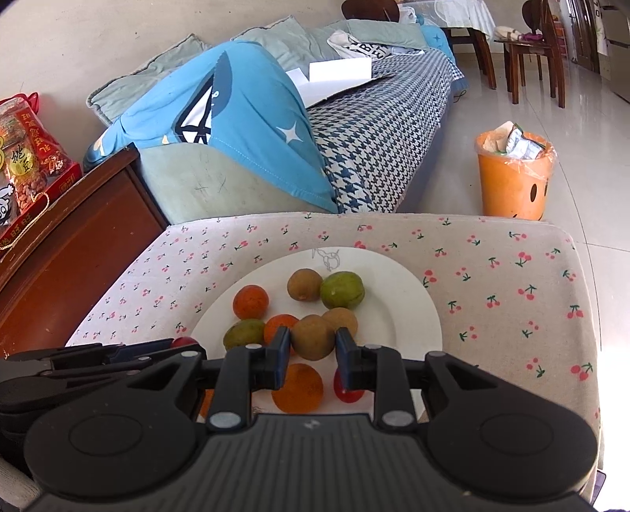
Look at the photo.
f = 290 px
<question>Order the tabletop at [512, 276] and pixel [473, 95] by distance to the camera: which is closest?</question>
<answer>The tabletop at [512, 276]</answer>
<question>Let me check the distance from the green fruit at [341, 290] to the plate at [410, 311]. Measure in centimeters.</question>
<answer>5.1 cm</answer>
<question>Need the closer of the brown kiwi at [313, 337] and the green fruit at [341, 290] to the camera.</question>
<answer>The brown kiwi</answer>
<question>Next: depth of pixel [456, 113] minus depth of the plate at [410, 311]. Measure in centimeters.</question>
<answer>117.3 cm</answer>
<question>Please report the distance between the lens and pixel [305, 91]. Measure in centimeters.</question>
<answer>78.7 cm</answer>
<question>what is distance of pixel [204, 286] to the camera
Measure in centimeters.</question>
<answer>31.9 cm</answer>
